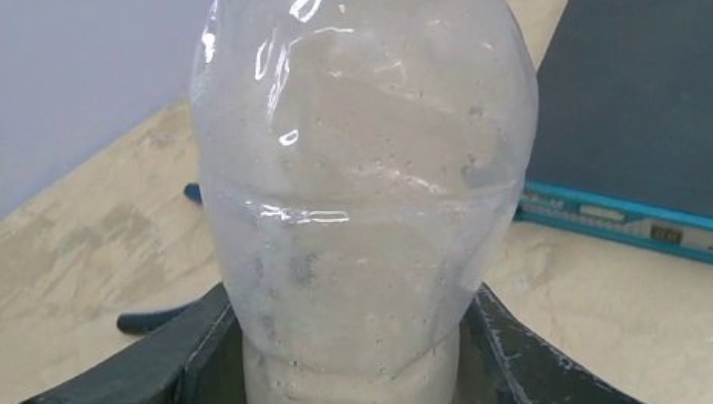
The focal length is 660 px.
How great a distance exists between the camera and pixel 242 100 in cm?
9.5

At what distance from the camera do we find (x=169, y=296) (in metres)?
0.47

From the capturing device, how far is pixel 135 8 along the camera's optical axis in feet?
1.77

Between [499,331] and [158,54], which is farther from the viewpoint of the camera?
[158,54]

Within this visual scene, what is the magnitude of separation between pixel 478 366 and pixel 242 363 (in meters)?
0.04

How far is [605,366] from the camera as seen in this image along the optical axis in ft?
1.14

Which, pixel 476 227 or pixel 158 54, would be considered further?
pixel 158 54

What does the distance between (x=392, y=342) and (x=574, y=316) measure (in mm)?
293

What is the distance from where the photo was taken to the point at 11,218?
579 millimetres

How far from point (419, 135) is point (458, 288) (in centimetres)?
2.6

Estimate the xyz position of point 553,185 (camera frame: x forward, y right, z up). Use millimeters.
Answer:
(368, 112, 9)

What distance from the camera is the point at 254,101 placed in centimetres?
9.4

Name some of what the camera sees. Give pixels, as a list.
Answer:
- clear bottle [366, 150]

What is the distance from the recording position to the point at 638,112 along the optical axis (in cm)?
37.5

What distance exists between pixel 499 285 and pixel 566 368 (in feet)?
1.02

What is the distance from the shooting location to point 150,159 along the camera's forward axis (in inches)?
22.13

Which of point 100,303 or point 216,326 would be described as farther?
point 100,303

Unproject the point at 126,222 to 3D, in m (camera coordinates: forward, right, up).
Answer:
(0.529, -0.179, -0.016)
